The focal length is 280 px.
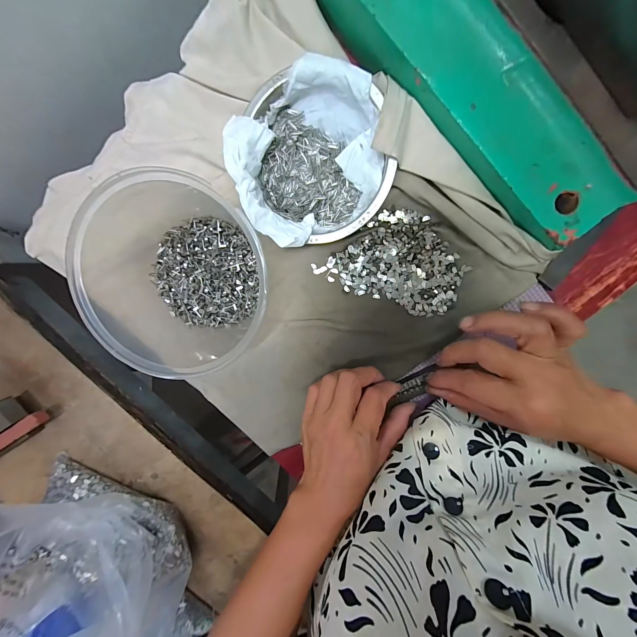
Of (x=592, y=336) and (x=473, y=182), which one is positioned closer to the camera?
(x=473, y=182)

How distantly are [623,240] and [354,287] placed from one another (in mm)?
232

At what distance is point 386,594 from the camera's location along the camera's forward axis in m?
0.159

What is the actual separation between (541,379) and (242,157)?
0.265m

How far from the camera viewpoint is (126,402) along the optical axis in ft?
0.901

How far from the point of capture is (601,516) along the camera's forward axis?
0.539ft

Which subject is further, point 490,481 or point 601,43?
point 490,481

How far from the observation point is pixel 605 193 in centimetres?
17.9

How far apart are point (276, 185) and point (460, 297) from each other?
18.9 cm

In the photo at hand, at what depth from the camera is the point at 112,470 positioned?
0.282 m

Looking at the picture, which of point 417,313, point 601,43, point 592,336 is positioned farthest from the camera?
point 592,336

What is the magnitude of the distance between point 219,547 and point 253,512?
5.0 centimetres

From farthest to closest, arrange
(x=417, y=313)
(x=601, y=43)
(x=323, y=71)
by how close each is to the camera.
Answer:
(x=417, y=313) → (x=323, y=71) → (x=601, y=43)

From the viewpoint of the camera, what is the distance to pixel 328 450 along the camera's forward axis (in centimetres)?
22.0

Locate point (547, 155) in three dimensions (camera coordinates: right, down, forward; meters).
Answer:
(0.147, -0.105, 0.180)

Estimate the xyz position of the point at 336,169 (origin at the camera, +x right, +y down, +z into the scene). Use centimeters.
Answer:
(1.5, -12.4, 23.3)

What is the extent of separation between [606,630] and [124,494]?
0.349 meters

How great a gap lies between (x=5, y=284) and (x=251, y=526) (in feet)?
1.099

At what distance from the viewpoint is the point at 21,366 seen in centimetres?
26.4

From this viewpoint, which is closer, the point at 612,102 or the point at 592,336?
the point at 612,102

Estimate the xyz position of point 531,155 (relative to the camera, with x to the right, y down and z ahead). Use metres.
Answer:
(0.139, -0.106, 0.183)

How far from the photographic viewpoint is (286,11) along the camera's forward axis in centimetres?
20.2

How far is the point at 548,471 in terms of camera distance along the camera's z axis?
0.206 m
